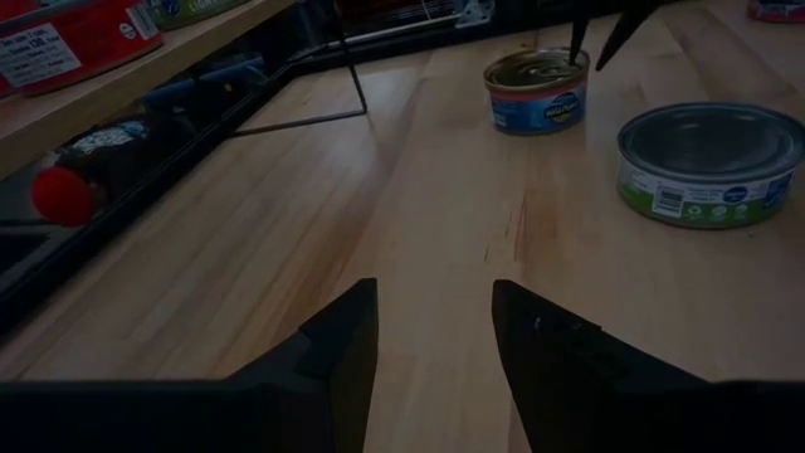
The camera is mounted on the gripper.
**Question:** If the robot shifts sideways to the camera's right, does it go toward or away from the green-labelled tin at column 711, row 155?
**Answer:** Toward

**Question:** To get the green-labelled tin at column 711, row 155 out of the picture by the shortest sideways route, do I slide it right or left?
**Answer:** Right

